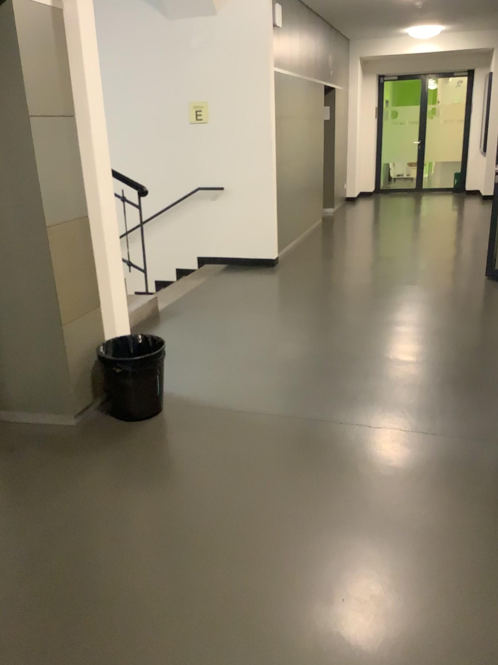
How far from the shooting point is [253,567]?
211cm

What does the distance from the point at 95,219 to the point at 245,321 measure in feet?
6.14

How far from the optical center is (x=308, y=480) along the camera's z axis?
2640 millimetres

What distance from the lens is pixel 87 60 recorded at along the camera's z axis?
2.97 meters

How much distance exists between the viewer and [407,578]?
80.1 inches

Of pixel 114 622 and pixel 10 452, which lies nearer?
pixel 114 622

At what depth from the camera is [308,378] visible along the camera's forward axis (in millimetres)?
3703

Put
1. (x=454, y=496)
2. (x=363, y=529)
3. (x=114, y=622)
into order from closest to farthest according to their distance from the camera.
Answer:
(x=114, y=622) < (x=363, y=529) < (x=454, y=496)

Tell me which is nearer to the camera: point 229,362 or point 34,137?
point 34,137

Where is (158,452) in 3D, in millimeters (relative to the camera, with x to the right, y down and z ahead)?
(-450, 596, 2913)

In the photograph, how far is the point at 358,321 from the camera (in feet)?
15.4

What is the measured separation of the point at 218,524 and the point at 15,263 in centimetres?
164

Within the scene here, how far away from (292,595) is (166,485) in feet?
2.81

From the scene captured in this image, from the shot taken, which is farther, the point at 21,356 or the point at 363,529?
the point at 21,356

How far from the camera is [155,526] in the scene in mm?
2358

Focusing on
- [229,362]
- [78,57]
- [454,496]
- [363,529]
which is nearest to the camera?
[363,529]

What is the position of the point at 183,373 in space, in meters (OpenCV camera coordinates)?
(-0.43, 0.27, 3.85)

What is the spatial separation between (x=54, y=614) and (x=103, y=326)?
174 centimetres

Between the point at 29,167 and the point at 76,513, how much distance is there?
1.58 m

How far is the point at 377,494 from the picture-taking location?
2.51m

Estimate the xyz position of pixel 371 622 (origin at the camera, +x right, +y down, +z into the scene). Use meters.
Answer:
(0.39, 0.91, 1.86)

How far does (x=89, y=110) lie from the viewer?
304 centimetres

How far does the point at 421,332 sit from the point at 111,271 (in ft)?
7.68
